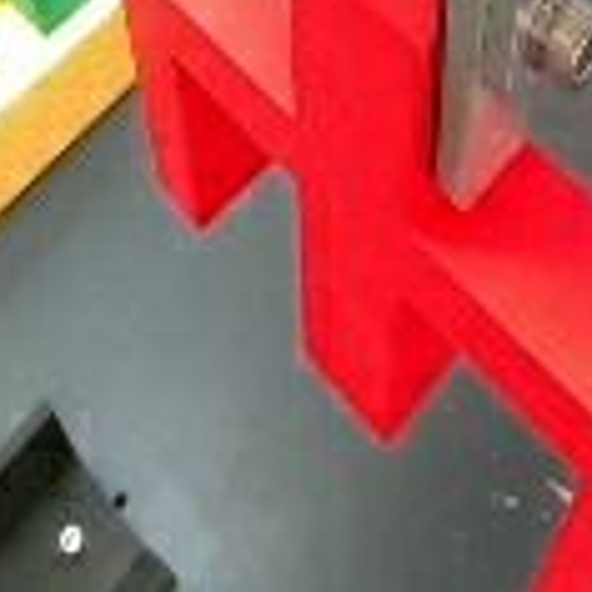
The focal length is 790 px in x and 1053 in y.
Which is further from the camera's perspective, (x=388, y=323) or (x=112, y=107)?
(x=112, y=107)

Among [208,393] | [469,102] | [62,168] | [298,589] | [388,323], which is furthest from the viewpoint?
[62,168]

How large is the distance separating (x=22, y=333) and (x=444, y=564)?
0.788 feet

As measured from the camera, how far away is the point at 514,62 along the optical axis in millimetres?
113

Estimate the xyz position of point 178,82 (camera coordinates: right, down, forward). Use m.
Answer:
(-0.028, -0.039, 0.192)

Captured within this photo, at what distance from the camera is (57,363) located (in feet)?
1.400

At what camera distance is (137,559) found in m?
0.378

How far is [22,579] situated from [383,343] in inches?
10.59

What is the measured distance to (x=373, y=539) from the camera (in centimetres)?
38.5

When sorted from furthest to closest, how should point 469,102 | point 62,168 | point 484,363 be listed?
point 62,168 → point 484,363 → point 469,102

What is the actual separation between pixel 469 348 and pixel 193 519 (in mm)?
271

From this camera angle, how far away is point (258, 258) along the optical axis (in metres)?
0.449

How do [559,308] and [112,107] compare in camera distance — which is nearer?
[559,308]

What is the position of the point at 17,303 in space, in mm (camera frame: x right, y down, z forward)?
(-152, 3, 442)

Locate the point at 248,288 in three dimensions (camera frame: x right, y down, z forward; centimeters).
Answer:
(-2.6, -0.4, 44.1)

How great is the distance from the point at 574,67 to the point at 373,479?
30.3 centimetres

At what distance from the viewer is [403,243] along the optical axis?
0.145 meters

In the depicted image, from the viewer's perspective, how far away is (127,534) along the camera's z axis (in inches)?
15.10

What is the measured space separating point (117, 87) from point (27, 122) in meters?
0.063

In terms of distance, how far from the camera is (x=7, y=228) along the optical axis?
462mm

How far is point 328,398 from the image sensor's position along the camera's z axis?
41.4 cm

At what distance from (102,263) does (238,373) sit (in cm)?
9.4

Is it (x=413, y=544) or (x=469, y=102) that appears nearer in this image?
(x=469, y=102)
